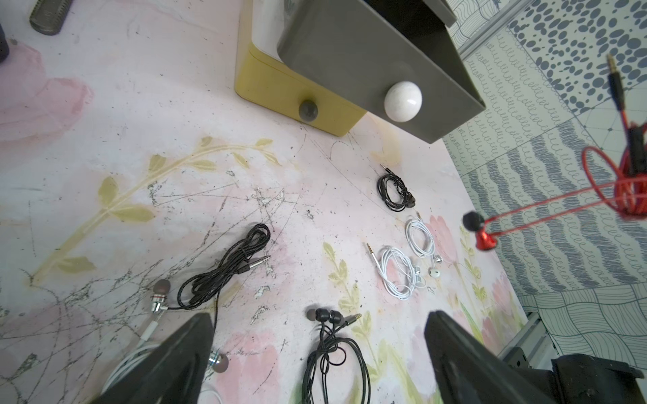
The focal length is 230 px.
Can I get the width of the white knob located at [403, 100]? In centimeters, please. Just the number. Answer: 2.8
